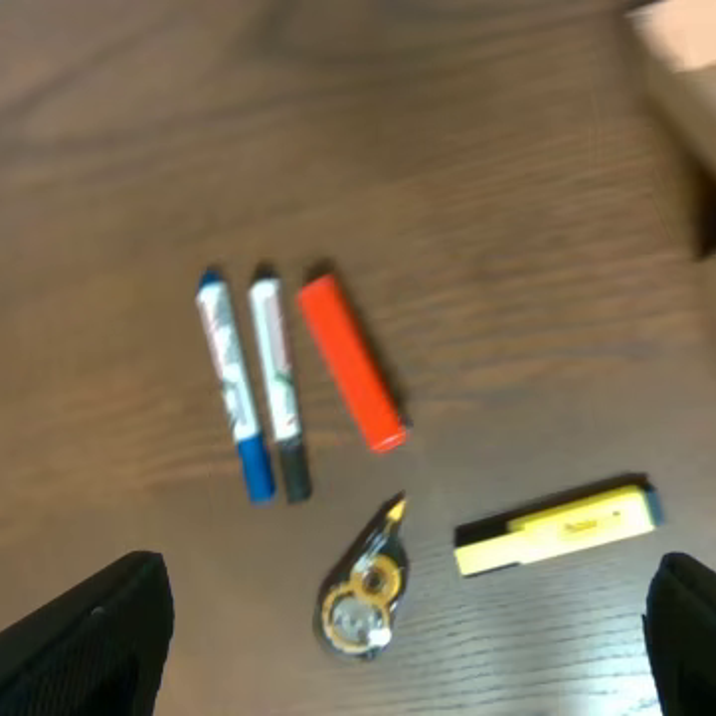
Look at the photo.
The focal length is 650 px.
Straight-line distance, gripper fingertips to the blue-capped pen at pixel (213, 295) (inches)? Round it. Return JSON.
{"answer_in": 13}

